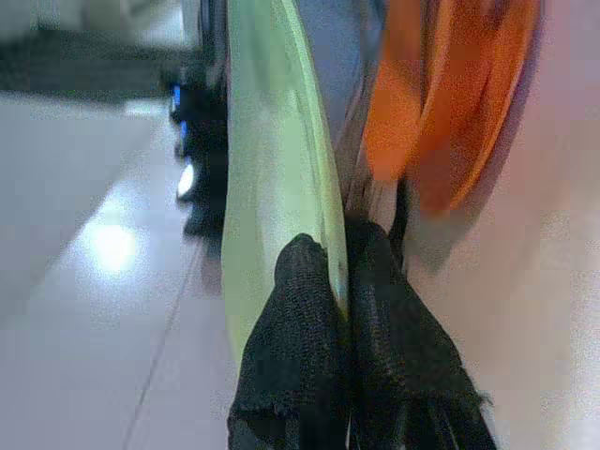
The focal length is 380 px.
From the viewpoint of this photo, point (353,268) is 7.3 centimeters away.
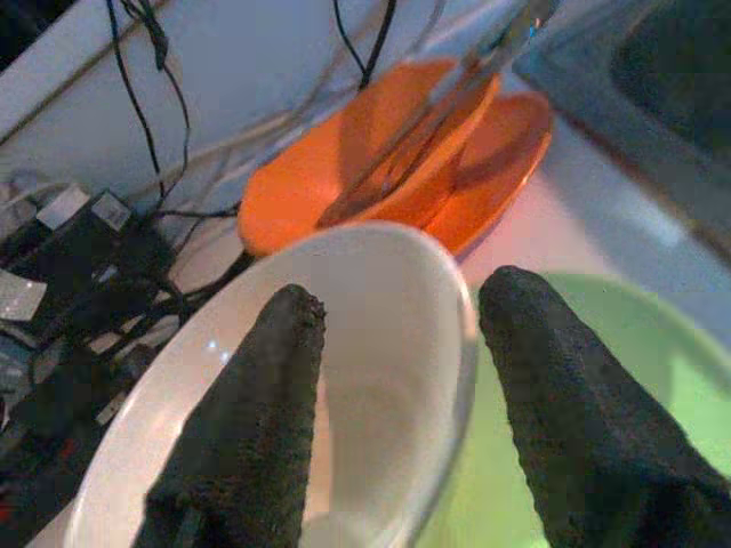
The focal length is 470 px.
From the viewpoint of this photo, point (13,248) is 45.2 centimeters away.
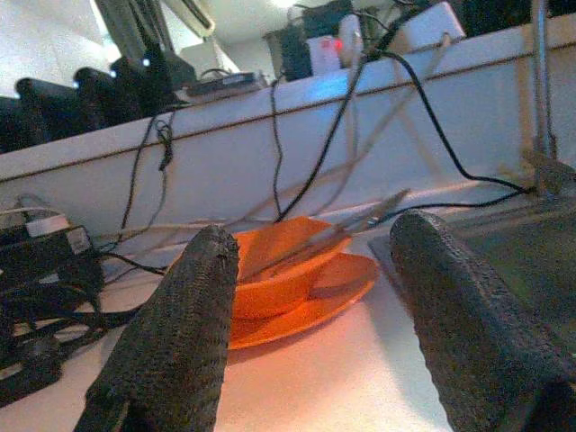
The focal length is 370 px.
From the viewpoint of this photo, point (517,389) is 5.5 centimeters away.
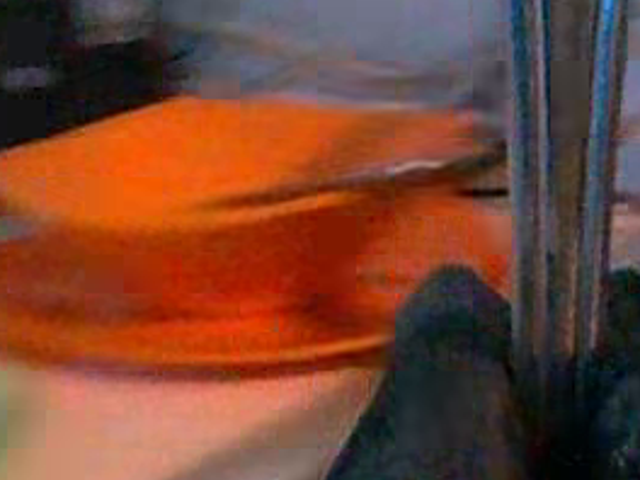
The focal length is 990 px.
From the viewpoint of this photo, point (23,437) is 30.8 centimeters away.
